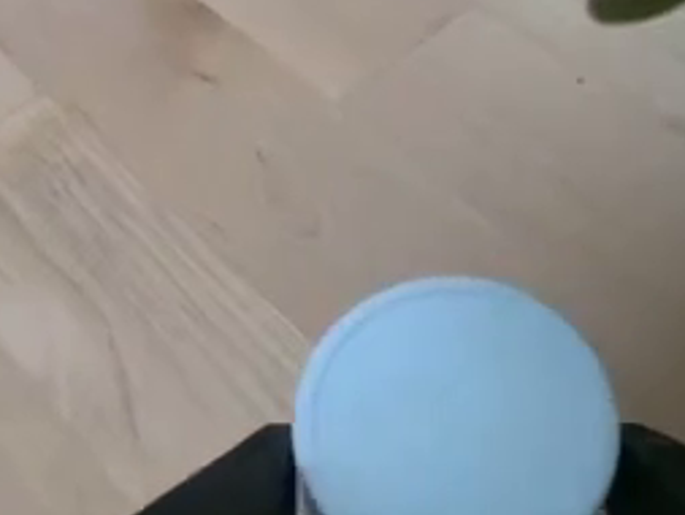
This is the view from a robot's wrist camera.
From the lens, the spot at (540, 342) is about 9.9 cm away.
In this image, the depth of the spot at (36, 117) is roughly 22.1 cm.
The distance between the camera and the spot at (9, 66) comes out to 23.1 cm.
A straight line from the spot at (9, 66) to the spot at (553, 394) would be 18.5 cm long.
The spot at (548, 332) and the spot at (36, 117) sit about 16.2 cm from each other.
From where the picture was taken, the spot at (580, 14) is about 22.9 cm away.
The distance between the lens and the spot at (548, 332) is 10.0 cm.
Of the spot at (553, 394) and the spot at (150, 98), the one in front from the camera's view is the spot at (553, 394).
